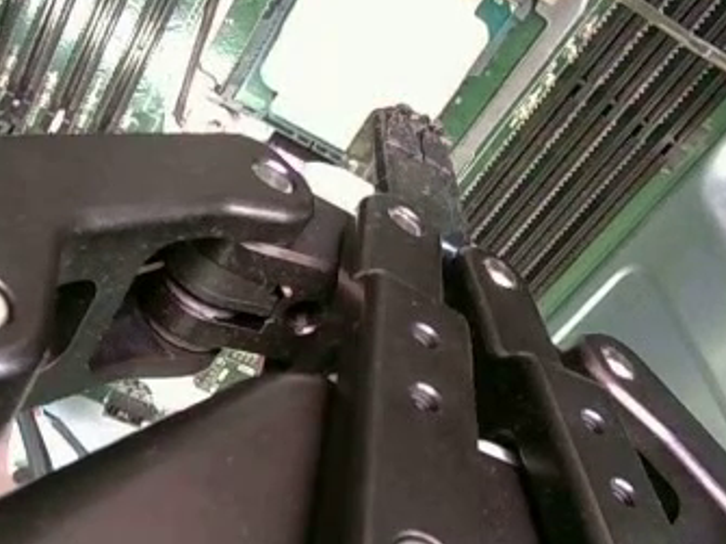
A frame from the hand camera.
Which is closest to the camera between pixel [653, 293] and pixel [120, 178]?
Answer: pixel [120, 178]
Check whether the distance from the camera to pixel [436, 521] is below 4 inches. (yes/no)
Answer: yes
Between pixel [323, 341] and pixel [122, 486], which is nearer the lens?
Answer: pixel [122, 486]
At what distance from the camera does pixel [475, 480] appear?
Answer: 3.2 inches
